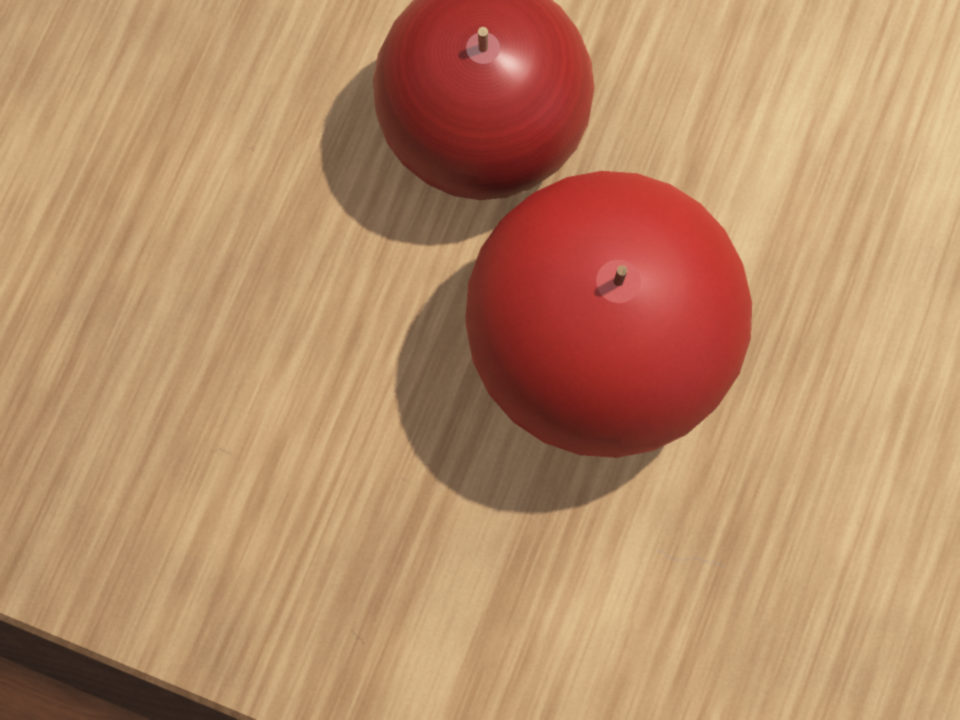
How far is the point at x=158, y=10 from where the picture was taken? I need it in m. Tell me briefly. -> Its depth is about 0.455 m.
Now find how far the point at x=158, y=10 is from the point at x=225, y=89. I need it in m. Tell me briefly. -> 0.033 m or so.
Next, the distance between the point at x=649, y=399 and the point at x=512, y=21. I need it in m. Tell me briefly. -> They're about 0.107 m apart.
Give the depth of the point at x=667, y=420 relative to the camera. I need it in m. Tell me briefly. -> Around 0.377 m.
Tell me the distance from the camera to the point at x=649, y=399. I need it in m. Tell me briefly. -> Roughly 0.370 m.
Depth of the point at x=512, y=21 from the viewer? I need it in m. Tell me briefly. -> 0.395 m, roughly.
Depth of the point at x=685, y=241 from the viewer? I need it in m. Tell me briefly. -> Approximately 0.372 m.
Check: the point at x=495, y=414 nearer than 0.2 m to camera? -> Nope.
